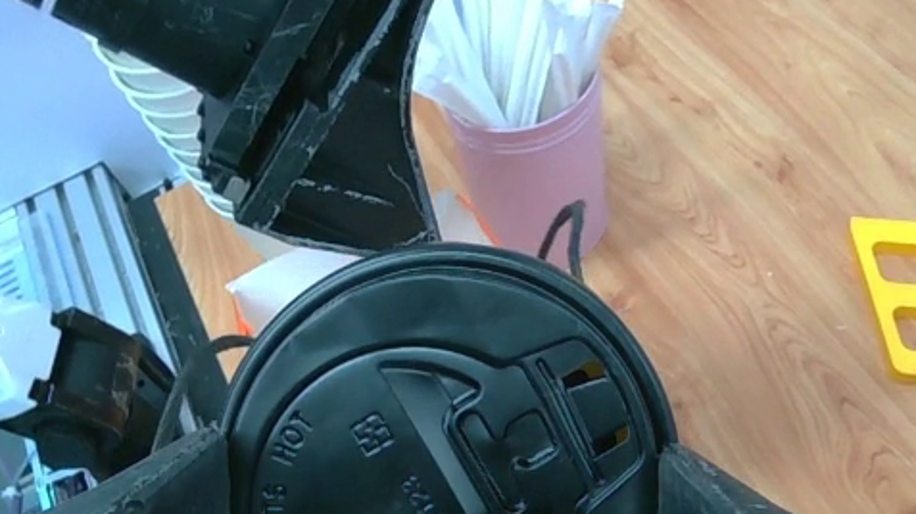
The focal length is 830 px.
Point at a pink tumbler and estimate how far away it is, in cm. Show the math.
Position in the image: (534, 167)
Opposite edges: (469, 195), (603, 162)
Size in the image = √((603 − 469)² + (195 − 162)²) = 138 px
True size ≈ 9.6 cm
Depth = focal length × true size / size in the image = 830 × 9.6 / 138 = 57.7 cm
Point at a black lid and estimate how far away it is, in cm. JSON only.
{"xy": [450, 424], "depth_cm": 14.4}
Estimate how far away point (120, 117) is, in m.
0.753
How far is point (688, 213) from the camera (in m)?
0.645
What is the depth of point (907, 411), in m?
0.544
